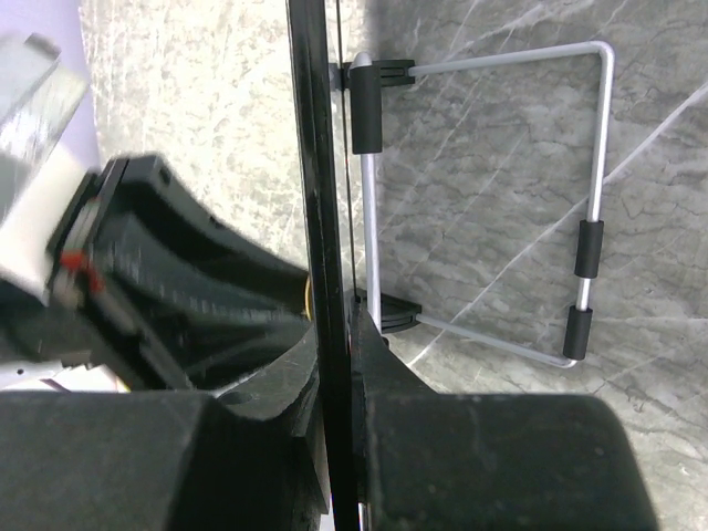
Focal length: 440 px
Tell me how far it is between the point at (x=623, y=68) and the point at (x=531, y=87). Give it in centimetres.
Around 3.9 centimetres

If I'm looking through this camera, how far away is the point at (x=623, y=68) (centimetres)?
Around 17.7 centimetres

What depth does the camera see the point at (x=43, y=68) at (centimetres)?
Around 11.4 centimetres

